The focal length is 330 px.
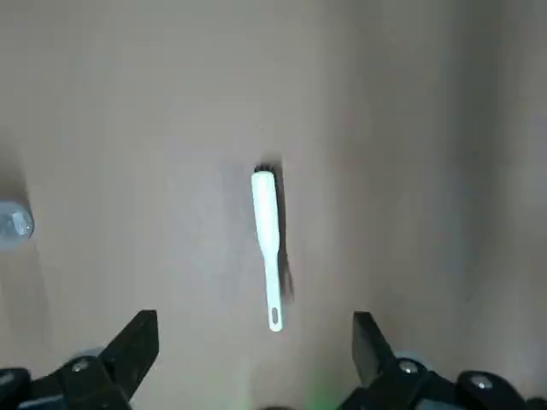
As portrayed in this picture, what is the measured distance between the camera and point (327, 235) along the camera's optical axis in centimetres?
62.5

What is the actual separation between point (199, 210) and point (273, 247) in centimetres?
16.0

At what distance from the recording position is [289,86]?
577 millimetres

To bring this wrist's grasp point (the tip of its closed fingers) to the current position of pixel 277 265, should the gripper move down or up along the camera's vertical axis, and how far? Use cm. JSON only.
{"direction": "down", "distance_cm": 4.8}

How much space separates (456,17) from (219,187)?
1.631ft

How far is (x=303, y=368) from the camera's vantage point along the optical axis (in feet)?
2.230

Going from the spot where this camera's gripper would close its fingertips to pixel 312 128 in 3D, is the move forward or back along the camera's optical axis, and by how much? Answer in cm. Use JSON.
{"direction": "forward", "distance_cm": 43.3}

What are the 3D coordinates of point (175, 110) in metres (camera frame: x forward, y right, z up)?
(0.591, -0.178, 0.177)

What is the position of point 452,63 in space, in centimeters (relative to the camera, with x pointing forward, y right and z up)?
(56.0, 30.3, 24.9)

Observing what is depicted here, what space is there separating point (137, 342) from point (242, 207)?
0.497 metres

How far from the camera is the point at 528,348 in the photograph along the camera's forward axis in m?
0.654

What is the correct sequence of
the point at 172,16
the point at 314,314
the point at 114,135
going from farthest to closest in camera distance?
the point at 314,314
the point at 114,135
the point at 172,16

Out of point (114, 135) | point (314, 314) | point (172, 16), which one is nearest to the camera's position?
point (172, 16)

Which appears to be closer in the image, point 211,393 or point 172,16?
point 172,16

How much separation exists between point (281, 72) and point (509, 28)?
38.5 cm

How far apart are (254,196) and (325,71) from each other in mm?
249

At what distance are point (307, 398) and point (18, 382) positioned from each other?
70.7 centimetres

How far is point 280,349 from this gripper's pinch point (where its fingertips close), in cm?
56.9

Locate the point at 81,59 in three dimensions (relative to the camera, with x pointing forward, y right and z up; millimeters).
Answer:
(580, -341, 266)

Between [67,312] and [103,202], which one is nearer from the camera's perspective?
[103,202]

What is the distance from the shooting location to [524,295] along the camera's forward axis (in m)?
0.634

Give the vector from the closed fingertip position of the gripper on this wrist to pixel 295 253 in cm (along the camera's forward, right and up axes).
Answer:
(47.7, 4.7, -3.2)

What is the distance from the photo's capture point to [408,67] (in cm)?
56.4

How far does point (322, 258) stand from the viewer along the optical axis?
63.4 centimetres

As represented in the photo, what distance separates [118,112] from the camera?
0.595 m

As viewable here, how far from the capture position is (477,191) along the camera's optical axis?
599 mm

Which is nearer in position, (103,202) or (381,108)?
(381,108)
